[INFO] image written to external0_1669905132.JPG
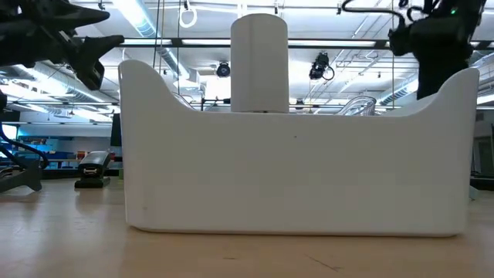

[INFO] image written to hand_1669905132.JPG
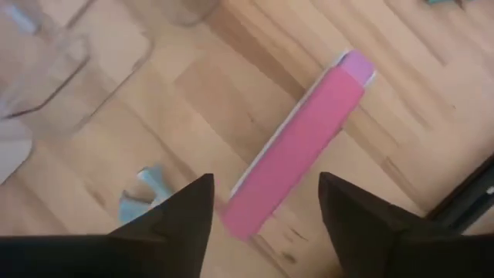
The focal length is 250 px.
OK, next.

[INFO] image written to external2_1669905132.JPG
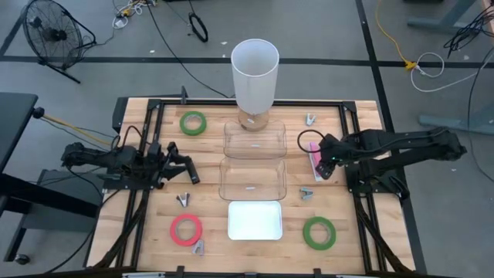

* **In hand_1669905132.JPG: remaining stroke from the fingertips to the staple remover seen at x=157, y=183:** 11.9 centimetres
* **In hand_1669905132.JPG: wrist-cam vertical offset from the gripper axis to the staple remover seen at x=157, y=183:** Down: 7.0 centimetres
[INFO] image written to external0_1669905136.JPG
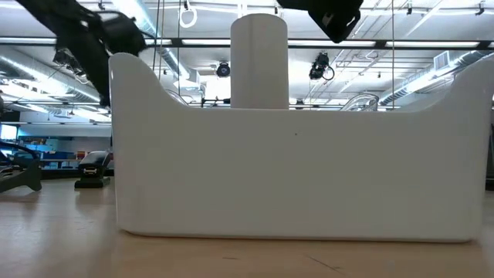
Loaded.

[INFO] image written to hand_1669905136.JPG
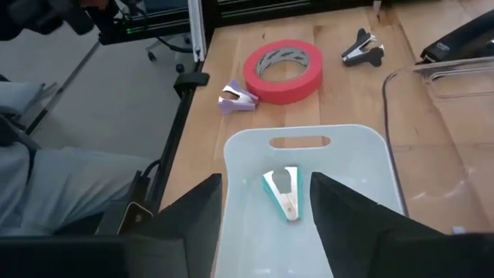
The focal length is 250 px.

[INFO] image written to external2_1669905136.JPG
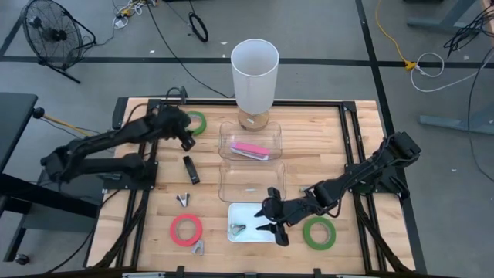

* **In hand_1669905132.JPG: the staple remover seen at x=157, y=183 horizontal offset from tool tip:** Left: 9.6 centimetres
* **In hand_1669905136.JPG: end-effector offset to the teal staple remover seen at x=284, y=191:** Right: 3.0 centimetres, down: 8.5 centimetres, forward: 12.9 centimetres
